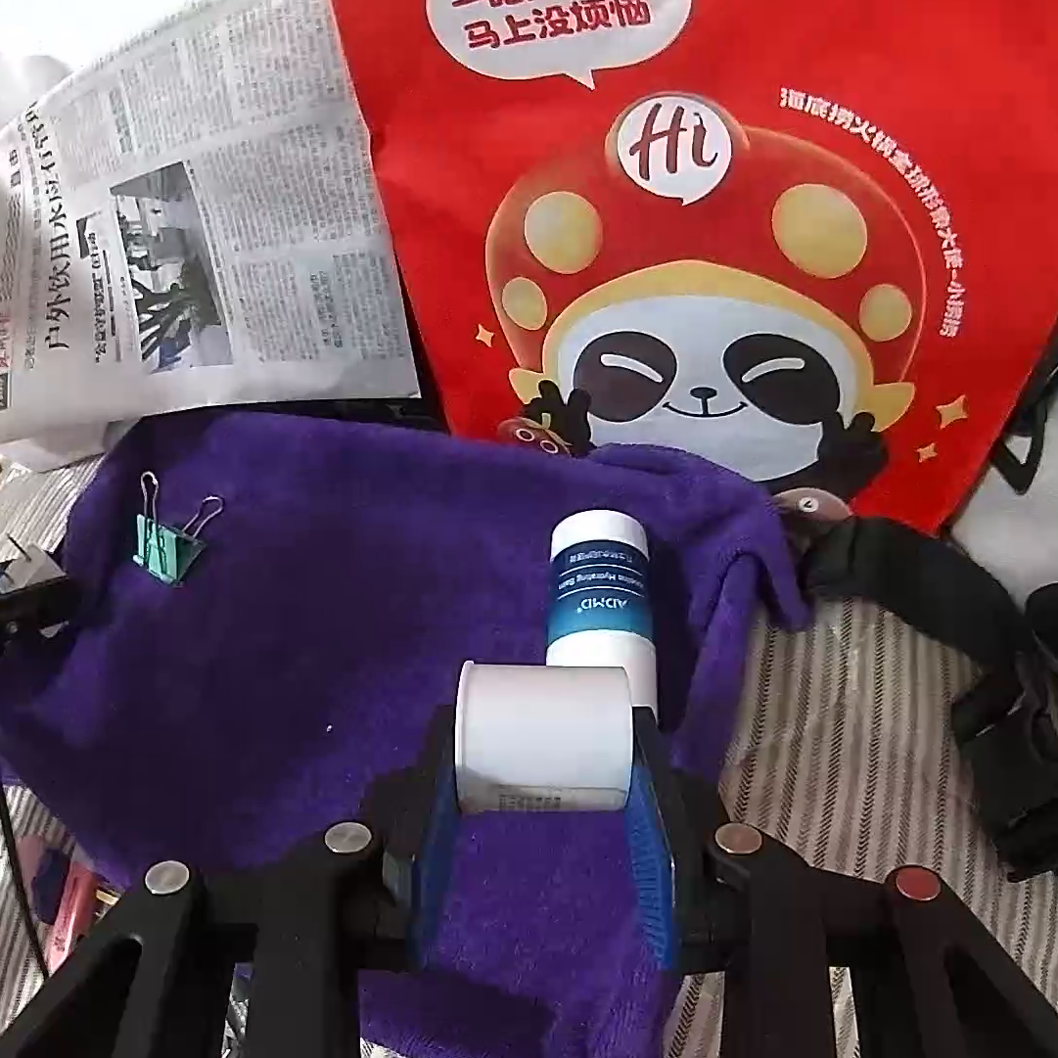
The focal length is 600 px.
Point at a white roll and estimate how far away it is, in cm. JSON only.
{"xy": [543, 737], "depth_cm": 9.8}
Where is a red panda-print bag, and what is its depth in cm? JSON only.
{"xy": [756, 190], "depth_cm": 13.5}
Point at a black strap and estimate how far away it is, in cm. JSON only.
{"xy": [1017, 808], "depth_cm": 14.6}
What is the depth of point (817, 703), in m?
0.20
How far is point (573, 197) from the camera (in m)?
0.16
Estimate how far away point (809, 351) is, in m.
0.17
